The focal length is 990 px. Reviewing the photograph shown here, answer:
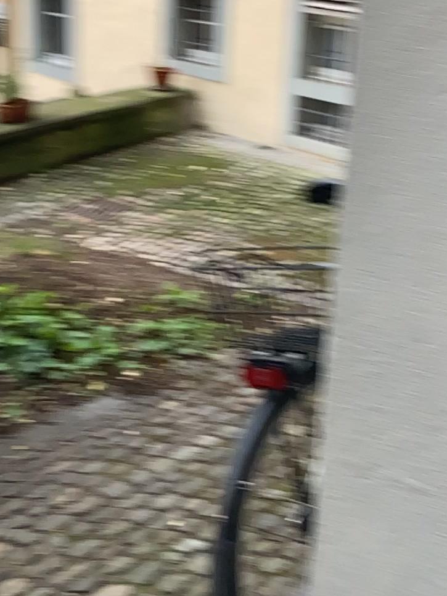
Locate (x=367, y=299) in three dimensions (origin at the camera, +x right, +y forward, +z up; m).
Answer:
(0.22, 1.51, 0.00)

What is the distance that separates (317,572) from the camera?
178 centimetres

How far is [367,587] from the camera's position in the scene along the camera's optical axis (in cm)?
168

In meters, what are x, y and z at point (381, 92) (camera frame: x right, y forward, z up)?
(0.23, 1.40, 0.29)

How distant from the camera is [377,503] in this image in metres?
1.61

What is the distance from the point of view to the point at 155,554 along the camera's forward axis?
8.83 ft

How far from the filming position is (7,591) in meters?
2.53

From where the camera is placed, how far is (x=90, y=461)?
3.24 m

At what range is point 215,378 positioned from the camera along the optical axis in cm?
399

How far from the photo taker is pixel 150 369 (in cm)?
400

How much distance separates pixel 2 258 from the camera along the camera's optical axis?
4.83 metres

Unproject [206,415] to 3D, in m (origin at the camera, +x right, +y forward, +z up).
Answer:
(-0.06, 3.64, -0.42)
